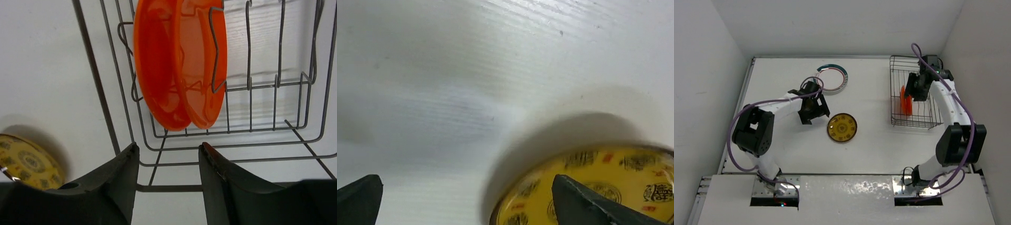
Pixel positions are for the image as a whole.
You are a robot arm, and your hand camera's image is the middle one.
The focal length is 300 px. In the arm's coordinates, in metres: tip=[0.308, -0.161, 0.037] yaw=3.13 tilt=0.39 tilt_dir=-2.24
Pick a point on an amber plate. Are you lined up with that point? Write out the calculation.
Amber plate: pixel (634, 185)
Going straight down, the gripper lands at: (451, 147)
Error right in the picture: about 0.129 m
Error up in the picture: about -0.045 m
Picture right, in the arm's axes = (cos(yaw), sin(yaw)) = (cos(3.13), sin(3.13)) = (-1.000, 0.012)
Picture up, in the arm's axes = (-sin(yaw), cos(yaw)) = (-0.012, -1.000)
Move = error right * picture right + error up * picture up = 0.129 * (-1.000, 0.012) + (-0.045) * (-0.012, -1.000) = (-0.128, 0.047) m
New position = tip + move = (0.308, -0.161) + (-0.128, 0.047) = (0.180, -0.114) m
Distance to move = sqrt((-0.128)^2 + 0.047^2) = 0.136 m
Lined up (within 0.02 m)? 0.136 >= 0.02, so no
